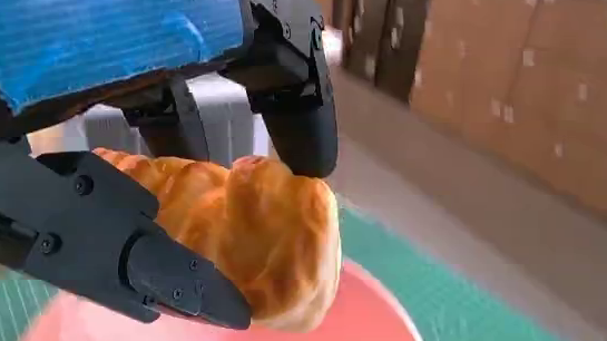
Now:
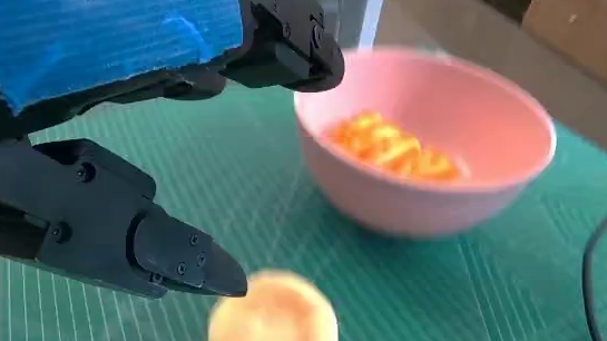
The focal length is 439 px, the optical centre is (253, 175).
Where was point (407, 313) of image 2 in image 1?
out of view
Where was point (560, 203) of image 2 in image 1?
out of view
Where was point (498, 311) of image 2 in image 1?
out of view
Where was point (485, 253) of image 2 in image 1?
out of view
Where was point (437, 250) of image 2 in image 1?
out of view
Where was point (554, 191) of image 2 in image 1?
out of view
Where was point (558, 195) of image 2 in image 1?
out of view
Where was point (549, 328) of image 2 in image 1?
out of view
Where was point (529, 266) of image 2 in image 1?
out of view
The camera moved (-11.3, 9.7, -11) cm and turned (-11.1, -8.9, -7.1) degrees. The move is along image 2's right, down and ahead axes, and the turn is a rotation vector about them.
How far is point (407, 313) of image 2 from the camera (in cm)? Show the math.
Match in image 1: out of view, so can't triangulate
Estimated depth ≈ 30.5 cm
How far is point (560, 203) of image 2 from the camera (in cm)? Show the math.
Match in image 1: out of view, so can't triangulate
Estimated depth ≈ 39.9 cm
